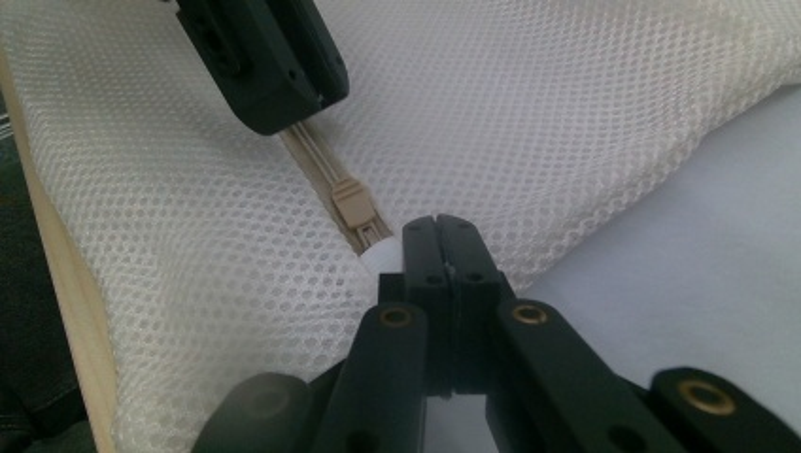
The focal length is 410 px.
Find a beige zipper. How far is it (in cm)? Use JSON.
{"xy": [342, 193], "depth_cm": 12.0}
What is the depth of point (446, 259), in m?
0.09
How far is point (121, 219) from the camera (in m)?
0.12
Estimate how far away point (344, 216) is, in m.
0.11
